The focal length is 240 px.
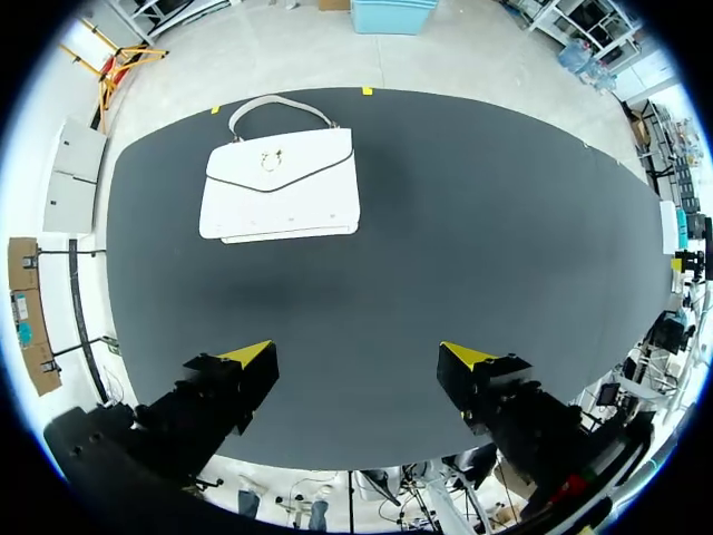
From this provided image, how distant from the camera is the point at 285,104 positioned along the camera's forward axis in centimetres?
30.5

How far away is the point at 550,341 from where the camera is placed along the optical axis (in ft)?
1.085

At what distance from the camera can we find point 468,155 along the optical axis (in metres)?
0.315

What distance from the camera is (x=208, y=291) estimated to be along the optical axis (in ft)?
1.024

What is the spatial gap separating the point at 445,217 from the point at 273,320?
28.6cm

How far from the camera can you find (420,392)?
1.069 ft

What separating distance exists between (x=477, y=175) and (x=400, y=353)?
29.7 cm

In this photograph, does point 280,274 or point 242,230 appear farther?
point 280,274

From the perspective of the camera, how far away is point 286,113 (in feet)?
1.002

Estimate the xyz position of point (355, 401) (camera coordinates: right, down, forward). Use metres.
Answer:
(0.000, 0.212, 0.324)

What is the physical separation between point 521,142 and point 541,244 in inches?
7.70

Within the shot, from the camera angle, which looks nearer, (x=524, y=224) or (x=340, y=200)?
(x=340, y=200)

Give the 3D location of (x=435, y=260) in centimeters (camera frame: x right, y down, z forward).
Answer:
(11.1, -0.7, 31.9)

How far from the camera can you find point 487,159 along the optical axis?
0.316 m

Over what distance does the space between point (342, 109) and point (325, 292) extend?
278 millimetres

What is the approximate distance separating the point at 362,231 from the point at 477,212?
178 millimetres

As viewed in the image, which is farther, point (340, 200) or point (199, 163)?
point (199, 163)

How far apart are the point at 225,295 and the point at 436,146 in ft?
1.281

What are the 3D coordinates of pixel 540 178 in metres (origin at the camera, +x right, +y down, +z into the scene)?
(0.347, -0.162, 0.320)

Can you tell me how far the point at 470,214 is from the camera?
318 millimetres

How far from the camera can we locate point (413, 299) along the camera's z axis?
1.050 feet
